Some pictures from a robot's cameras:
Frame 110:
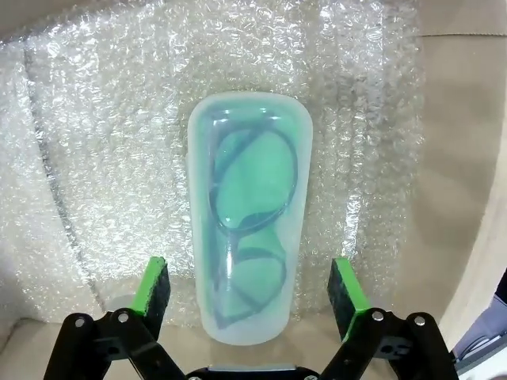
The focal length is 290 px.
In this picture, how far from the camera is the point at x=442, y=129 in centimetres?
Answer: About 11.1 centimeters.
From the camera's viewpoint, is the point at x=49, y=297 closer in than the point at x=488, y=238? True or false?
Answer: False.
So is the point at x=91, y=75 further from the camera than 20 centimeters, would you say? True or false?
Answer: False.
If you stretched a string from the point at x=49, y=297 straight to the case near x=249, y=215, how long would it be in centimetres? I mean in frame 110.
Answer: About 19.9 centimeters.
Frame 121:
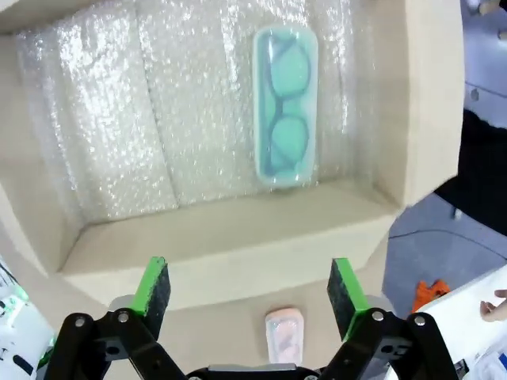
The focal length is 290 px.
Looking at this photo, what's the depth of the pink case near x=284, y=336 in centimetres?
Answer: About 43.7 centimeters.
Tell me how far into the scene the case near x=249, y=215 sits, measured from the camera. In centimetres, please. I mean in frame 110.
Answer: About 15.1 centimeters.
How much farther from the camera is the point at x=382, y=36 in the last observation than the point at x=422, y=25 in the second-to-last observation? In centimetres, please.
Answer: 11.5 centimeters.
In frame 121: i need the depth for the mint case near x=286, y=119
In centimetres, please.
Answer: About 26.5 centimeters.
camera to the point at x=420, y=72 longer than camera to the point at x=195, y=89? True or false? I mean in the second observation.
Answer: False.
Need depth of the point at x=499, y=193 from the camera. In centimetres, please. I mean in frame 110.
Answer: About 9.3 centimeters.
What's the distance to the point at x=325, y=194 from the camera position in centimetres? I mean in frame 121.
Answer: About 29.8 centimeters.
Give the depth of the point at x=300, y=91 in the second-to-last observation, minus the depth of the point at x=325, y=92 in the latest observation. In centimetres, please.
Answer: -12.8 centimeters.
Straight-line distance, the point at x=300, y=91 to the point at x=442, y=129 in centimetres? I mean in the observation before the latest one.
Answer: About 7.7 centimeters.
